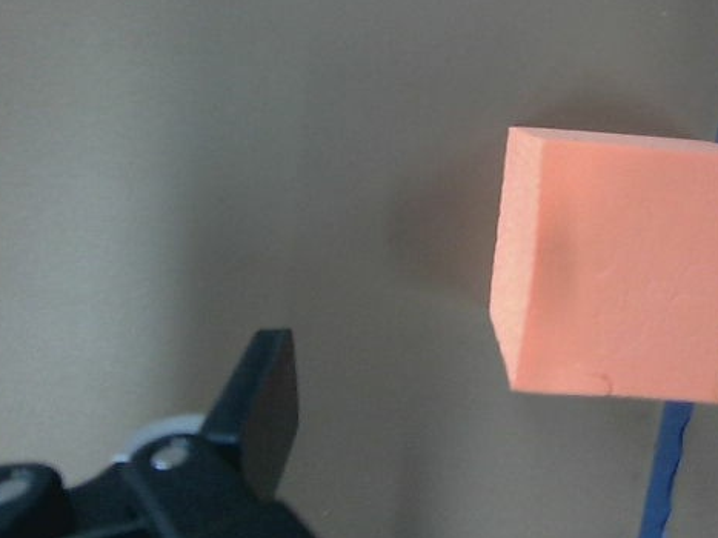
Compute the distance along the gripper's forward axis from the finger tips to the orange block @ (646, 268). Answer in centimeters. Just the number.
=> 1.3
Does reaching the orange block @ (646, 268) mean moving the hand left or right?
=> right
